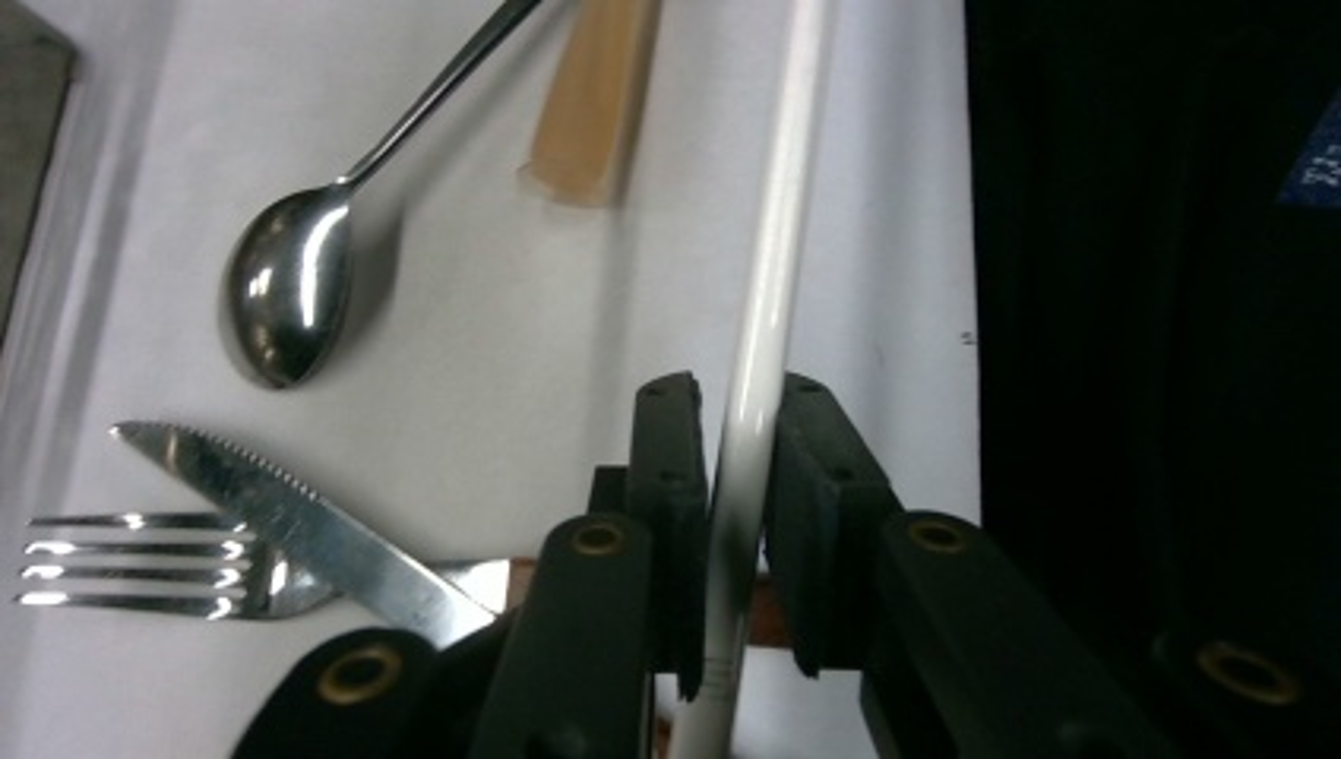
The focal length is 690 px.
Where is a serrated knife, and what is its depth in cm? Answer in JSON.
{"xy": [352, 558], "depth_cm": 15.1}
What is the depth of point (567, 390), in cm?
16.1
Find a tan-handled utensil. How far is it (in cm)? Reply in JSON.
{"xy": [593, 102], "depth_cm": 16.2}
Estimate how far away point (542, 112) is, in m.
0.16
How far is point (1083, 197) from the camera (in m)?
0.21
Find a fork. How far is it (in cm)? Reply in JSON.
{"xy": [229, 573], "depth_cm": 15.8}
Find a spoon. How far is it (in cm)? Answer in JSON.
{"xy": [292, 273], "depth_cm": 16.4}
